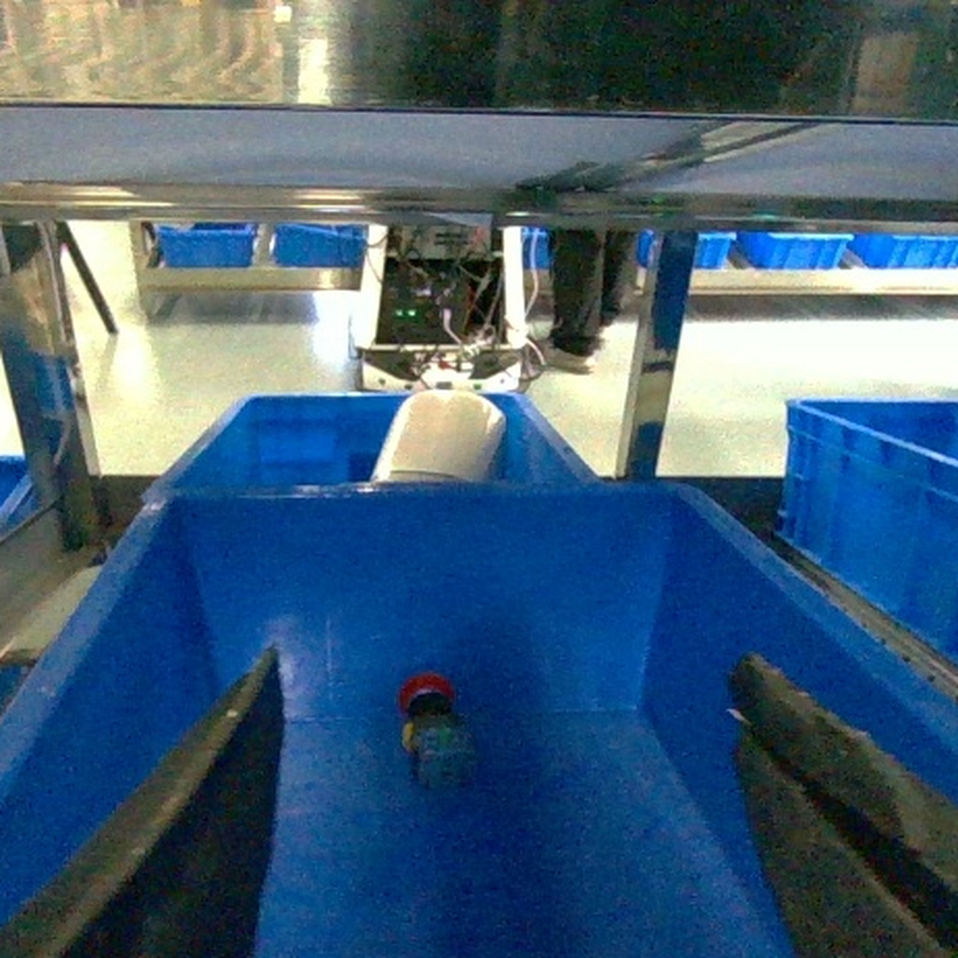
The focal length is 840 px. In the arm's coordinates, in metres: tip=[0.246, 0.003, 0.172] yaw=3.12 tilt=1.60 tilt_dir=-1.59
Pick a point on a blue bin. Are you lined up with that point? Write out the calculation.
Blue bin: pixel (660, 876)
Where the gripper would land if it went straight down: below the image
Offset right in the image ~ 0.123 m
Offset up in the image ~ 0.234 m
Image right, in the arm's axes = (cos(yaw), sin(yaw)) = (cos(3.12), sin(3.12)) = (-1.000, 0.022)
Image up, in the arm's axes = (-sin(yaw), cos(yaw)) = (-0.022, -1.000)
Move = offset right * image right + offset up * image up = 0.123 * (-1.000, 0.022) + 0.234 * (-0.022, -1.000) = (-0.128, -0.231) m
Goal = tip + move = (0.246, 0.003) + (-0.128, -0.231) = (0.118, -0.228) m
Distance to move = sqrt((-0.128)**2 + (-0.231)**2) = 0.264 m
Lined up (within 0.02 m)? 0.264 >= 0.02, so no
